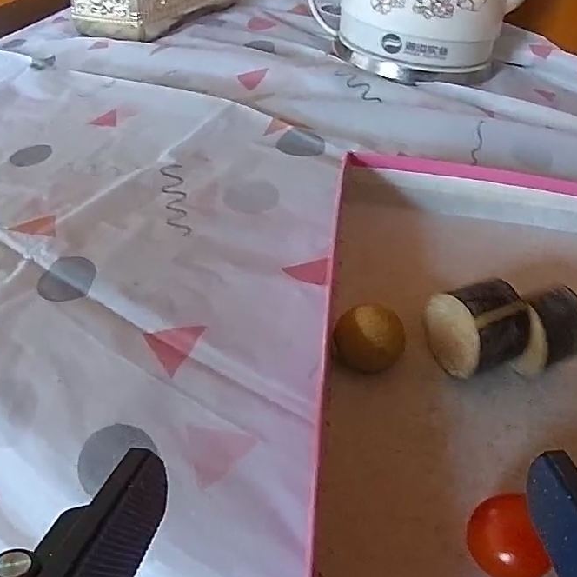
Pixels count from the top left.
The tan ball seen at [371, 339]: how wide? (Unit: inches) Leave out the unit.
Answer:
1.0
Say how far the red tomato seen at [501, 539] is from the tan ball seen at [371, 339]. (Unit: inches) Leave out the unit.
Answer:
3.3
